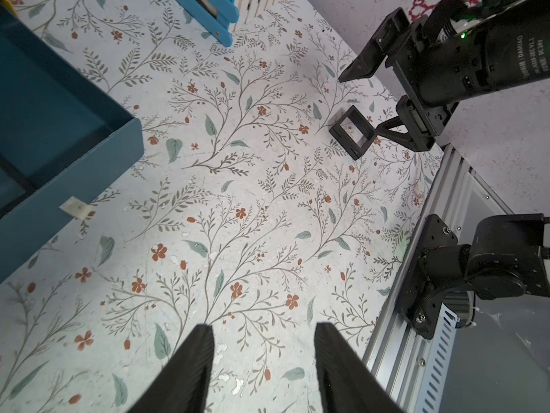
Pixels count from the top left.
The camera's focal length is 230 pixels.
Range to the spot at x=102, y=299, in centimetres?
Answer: 21.9 cm
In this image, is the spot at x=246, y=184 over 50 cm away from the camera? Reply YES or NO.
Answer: NO
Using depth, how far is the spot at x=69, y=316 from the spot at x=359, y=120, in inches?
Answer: 18.7 in
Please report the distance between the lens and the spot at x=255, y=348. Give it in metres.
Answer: 0.263 m
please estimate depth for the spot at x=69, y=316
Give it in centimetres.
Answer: 20.6 cm
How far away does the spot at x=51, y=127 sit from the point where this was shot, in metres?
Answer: 0.238 m
